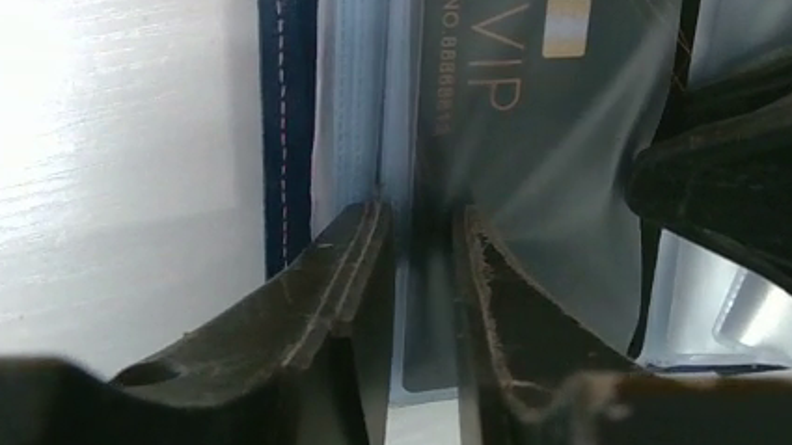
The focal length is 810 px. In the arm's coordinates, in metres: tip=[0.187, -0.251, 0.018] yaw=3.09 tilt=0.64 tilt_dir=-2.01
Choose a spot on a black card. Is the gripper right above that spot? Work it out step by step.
Black card: at (554, 45)
Where the gripper would land: (416, 209)
Offset right in the picture: about 0.026 m
Offset up in the picture: about 0.030 m
Picture right, in the arm's axes = (cos(yaw), sin(yaw)) = (cos(3.09), sin(3.09)) = (-0.999, 0.052)
Picture up, in the arm's axes = (-sin(yaw), cos(yaw)) = (-0.052, -0.999)
Move = offset right * picture right + offset up * picture up = 0.026 * (-0.999, 0.052) + 0.030 * (-0.052, -0.999) = (-0.028, -0.029) m
Goal = tip + move = (0.187, -0.251) + (-0.028, -0.029) = (0.159, -0.280) m
Distance to move = sqrt((-0.028)^2 + (-0.029)^2) = 0.040 m
Lined up (within 0.02 m)? 0.040 >= 0.02, so no
